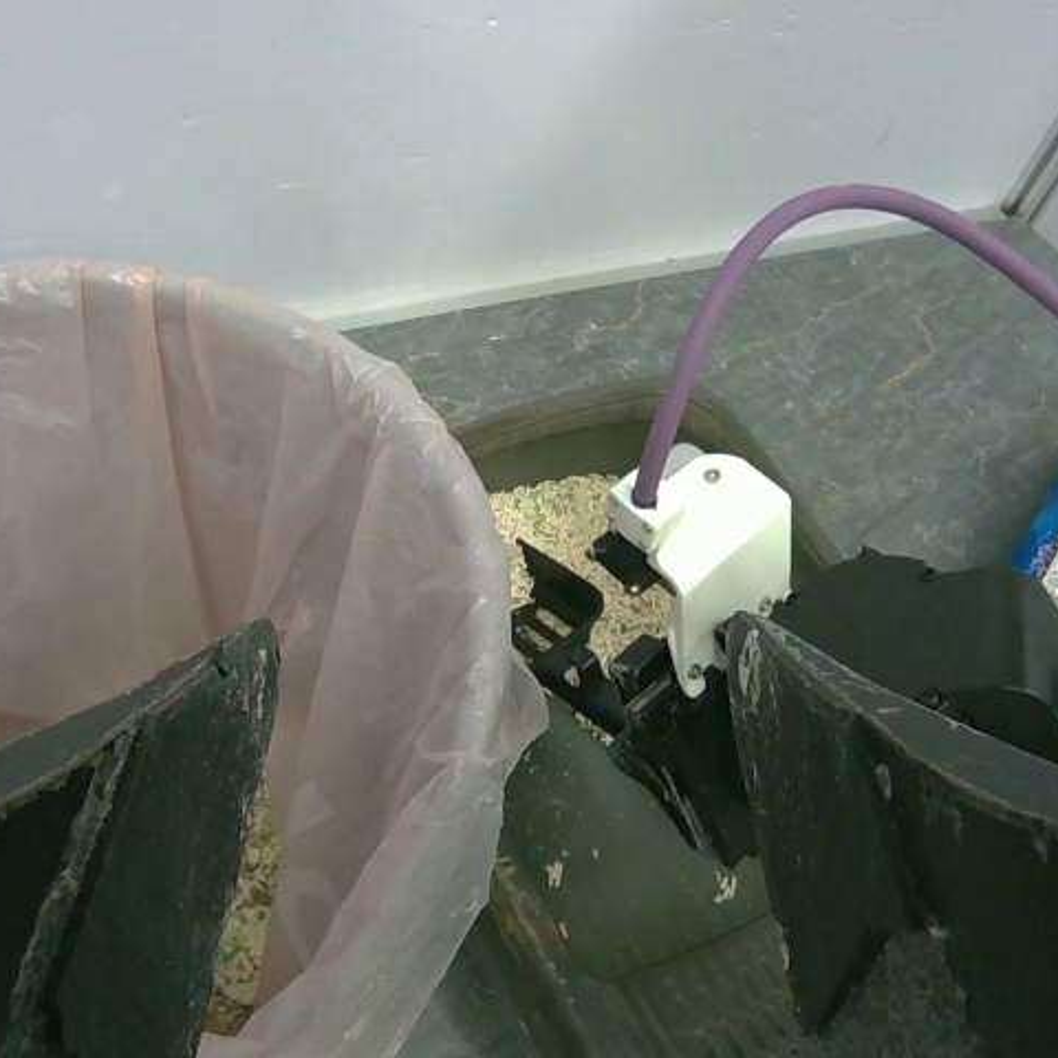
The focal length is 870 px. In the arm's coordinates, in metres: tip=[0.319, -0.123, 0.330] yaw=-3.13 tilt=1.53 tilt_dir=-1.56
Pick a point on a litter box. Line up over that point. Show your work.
Litter box: at (624, 946)
Where the gripper would land: (486, 753)
Error right in the picture: about 0.079 m
Error up in the picture: about 0.019 m, after correcting for the viewing angle (in raw pixels, the point is below the landing spot)
Picture right, in the arm's axes = (cos(yaw), sin(yaw)) = (cos(-3.13), sin(-3.13)) = (-1.000, -0.012)
Picture up, in the arm's axes = (-sin(yaw), cos(yaw)) = (0.012, -1.000)
Move = error right * picture right + error up * picture up = 0.079 * (-1.000, -0.012) + 0.019 * (0.012, -1.000) = (-0.079, -0.020) m
Target = tip + move = (0.319, -0.123) + (-0.079, -0.020) = (0.240, -0.143) m
Distance to move = sqrt((-0.079)^2 + (-0.020)^2) = 0.081 m
Lined up before moving (within 0.02 m)? 0.081 >= 0.02, so no
